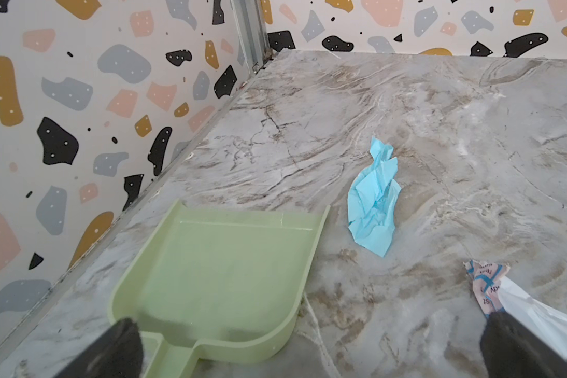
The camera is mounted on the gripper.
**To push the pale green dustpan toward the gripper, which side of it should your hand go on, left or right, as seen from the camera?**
left

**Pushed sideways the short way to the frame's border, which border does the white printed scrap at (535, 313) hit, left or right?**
right

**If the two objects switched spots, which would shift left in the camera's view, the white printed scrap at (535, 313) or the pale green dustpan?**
the white printed scrap

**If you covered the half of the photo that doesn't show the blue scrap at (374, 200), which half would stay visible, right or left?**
right

